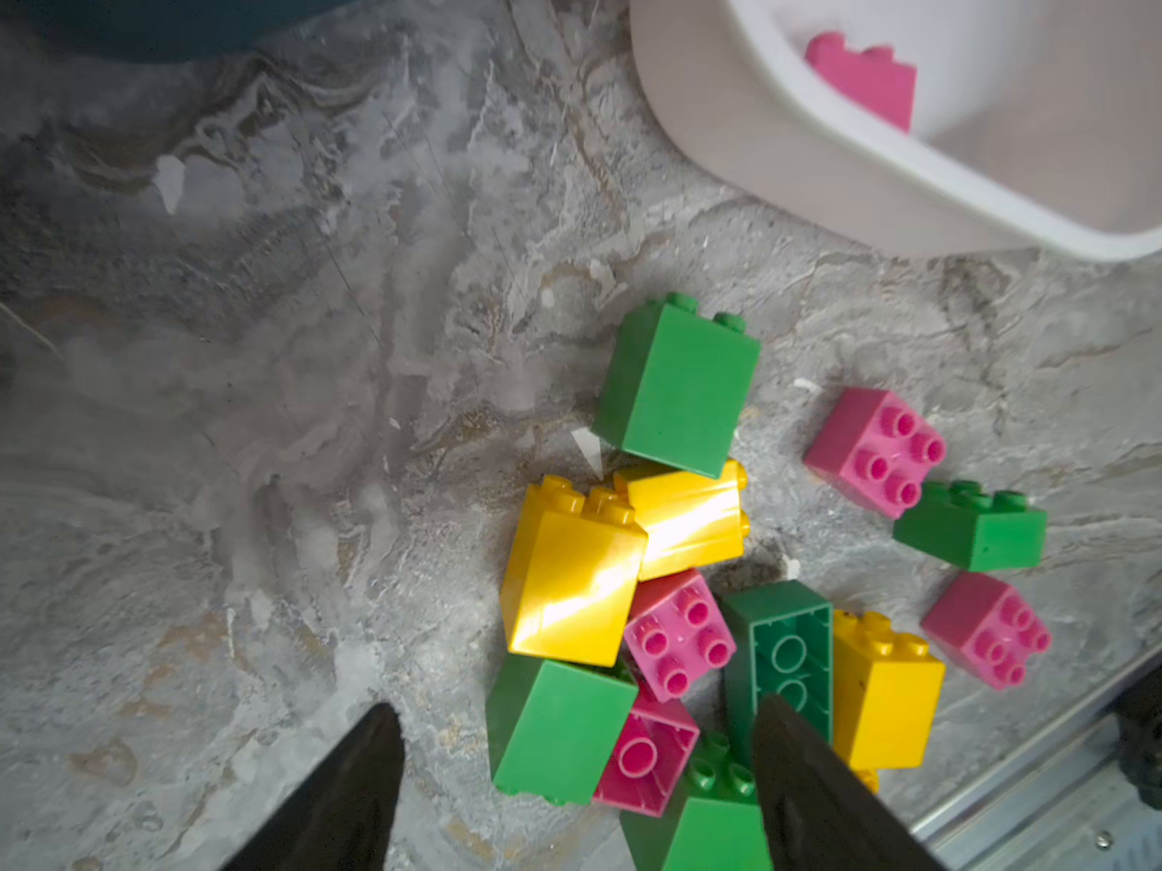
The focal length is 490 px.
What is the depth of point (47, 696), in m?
0.14
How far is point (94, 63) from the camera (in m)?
0.12
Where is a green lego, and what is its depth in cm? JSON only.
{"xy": [686, 360], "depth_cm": 13.3}
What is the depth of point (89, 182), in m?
0.12
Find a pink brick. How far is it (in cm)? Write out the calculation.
Location: (680, 643)
Opposite edges: (649, 581), (697, 678)
Span in the image = sqrt((697 - 649)^2 + (678 - 581)^2) = 108 px
True span: about 3.5 cm
Distance = focal length * true span / span in the image = 490 * 3.5 / 108 = 15.9 cm
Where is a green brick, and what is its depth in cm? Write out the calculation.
Location: (558, 708)
Opposite edges: (547, 799), (566, 663)
Span in the image = sqrt((566 - 547)^2 + (799 - 663)^2) = 137 px
True span: about 4.1 cm
Distance = focal length * true span / span in the image = 490 * 4.1 / 137 = 14.7 cm
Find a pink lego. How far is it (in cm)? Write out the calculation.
Location: (983, 625)
Opposite edges: (960, 665), (1018, 593)
Span in the image = sqrt((1018 - 960)^2 + (665 - 593)^2) = 92 px
True span: about 3.4 cm
Distance = focal length * true span / span in the image = 490 * 3.4 / 92 = 18.1 cm
